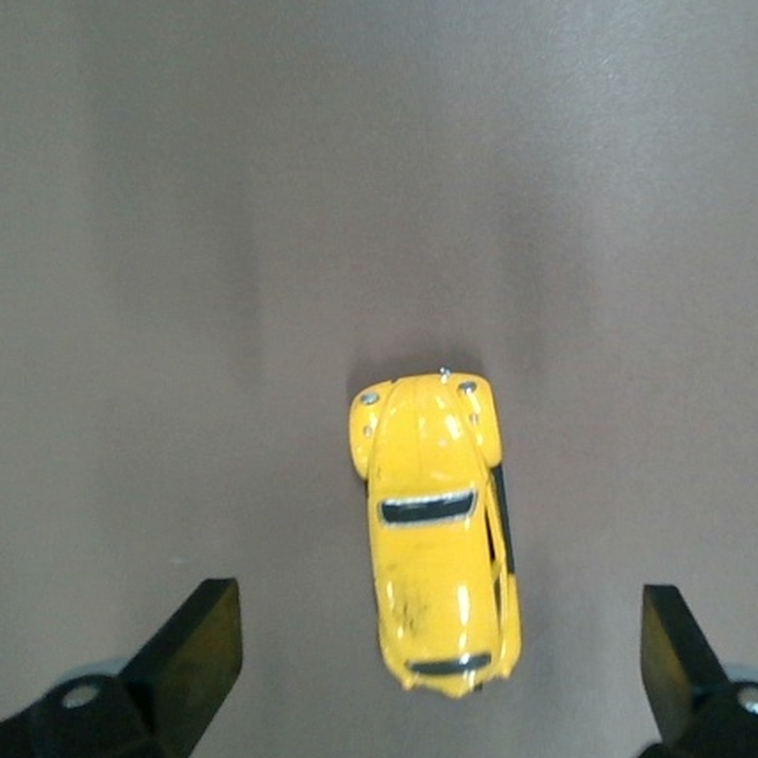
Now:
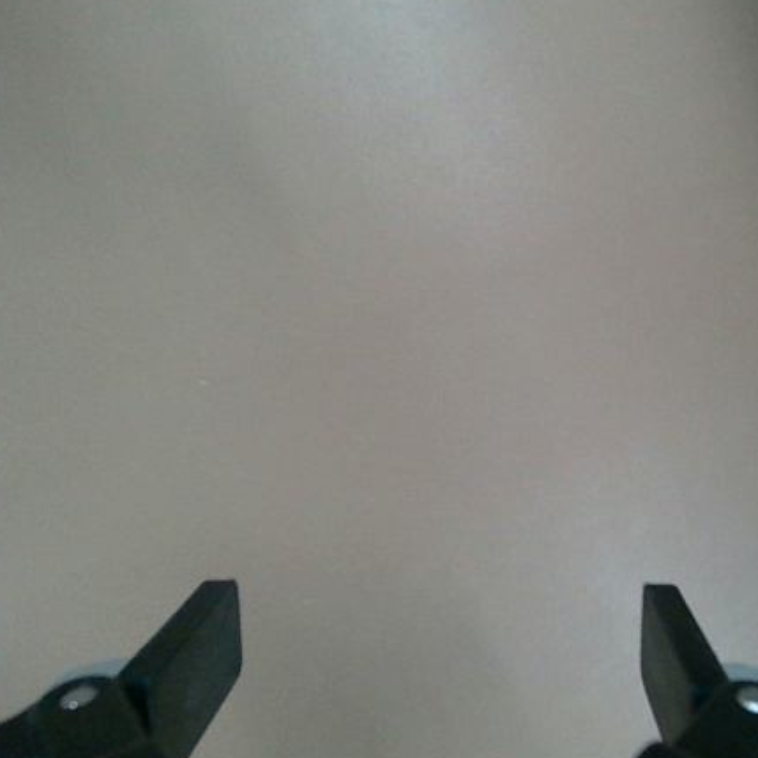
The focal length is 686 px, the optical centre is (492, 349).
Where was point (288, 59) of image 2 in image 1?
[549, 61]
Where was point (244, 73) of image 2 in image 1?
[462, 57]
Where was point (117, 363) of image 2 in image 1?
[49, 472]
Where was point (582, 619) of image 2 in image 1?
out of view
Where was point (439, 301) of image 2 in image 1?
[635, 582]
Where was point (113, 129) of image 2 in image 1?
[200, 74]
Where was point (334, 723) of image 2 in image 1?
out of view
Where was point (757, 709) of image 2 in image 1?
on the gripper
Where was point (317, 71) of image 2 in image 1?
[589, 101]
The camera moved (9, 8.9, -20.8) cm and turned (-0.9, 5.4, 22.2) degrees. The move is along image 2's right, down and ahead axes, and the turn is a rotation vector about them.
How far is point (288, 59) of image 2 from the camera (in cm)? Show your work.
Match in image 1: (549, 61)
Lens distortion: small
Without the rotation = (549, 61) rotated by (0.9, -5.4, -22.2) degrees = (370, 59)
Shift in x = 370 − 288 = 82 px
Pixels from centre = 370 − 492 = -122 px
Depth = (focal length × move right − pixels from centre × move ahead) ÷ shift = (686 × 9 − (-122) × (-20.8)) ÷ 82 = (6174 − 2537.6) ÷ 82 = 3636.4 ÷ 82 = 44.3 cm
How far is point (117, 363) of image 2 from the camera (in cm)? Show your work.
Match in image 1: (49, 472)
Lens distortion: small
Without the rotation = (49, 472) rotated by (0.9, -5.4, -22.2) degrees = (40, 649)
Shift in y = 649 − 363 = 286 px
Pixels from centre = 649 − 349 = 300 px
Depth = (focal length × move down − pixels from centre × move ahead) ÷ shift = (686 × 8.9 − 300 × (-20.8)) ÷ 286 = (6105.4 − (-6240)) ÷ 286 = 12345.4 ÷ 286 = 43.2 cm
